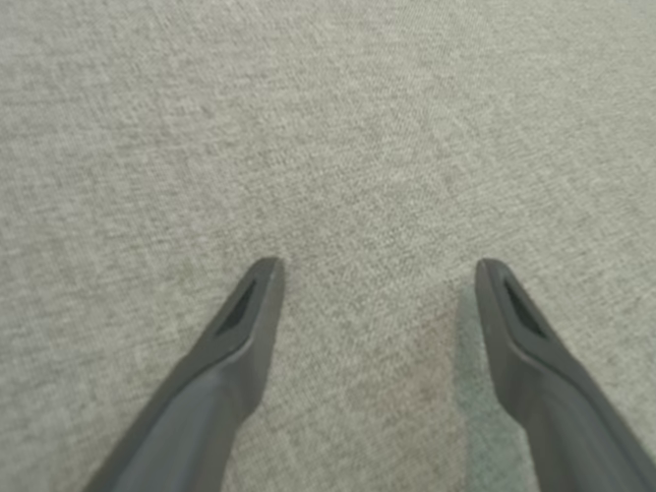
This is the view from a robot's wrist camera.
Operator: Compute the norm of the vector from the surface at (395, 6) to the surface at (384, 162).
Robot: It's about 64 mm.
Operator: Determine the additional camera distance of the surface at (231, 31) over the surface at (459, 336).
Robot: by 23 mm
Operator: I'd like to know the distance between the surface at (649, 240) and the surface at (184, 478).
Robot: I'd say 128 mm.
